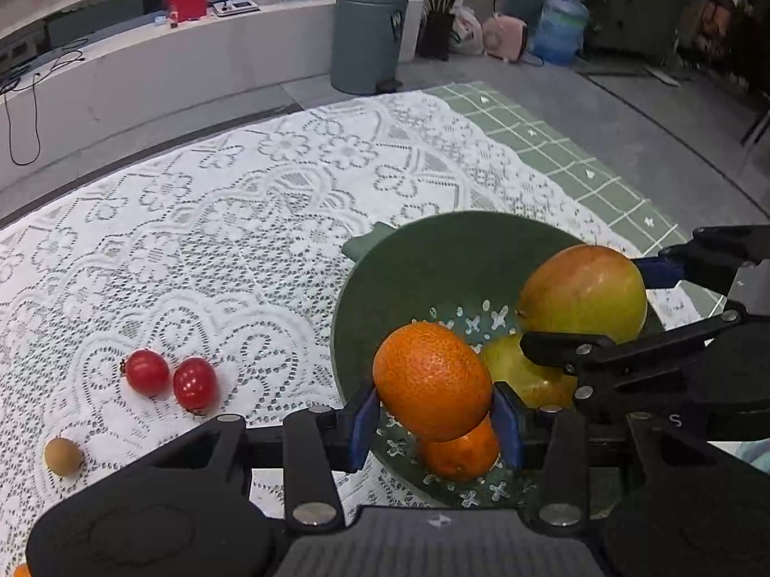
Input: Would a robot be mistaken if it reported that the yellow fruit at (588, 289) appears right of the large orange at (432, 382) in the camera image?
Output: no
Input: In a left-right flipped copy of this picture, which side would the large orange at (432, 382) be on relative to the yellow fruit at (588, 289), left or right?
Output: right
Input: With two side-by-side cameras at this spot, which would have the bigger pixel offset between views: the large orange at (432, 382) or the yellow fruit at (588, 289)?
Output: the large orange
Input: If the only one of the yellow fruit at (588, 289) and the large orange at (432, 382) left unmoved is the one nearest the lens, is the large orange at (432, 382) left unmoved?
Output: yes
